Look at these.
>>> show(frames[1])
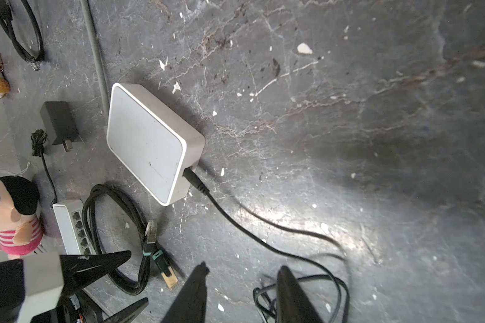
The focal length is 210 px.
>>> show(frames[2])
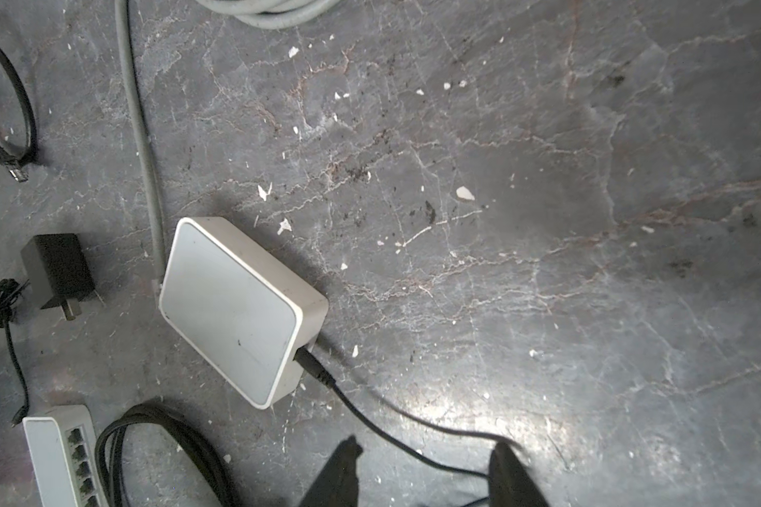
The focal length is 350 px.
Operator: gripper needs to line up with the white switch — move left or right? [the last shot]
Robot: left
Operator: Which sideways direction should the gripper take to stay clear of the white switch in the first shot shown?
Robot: right
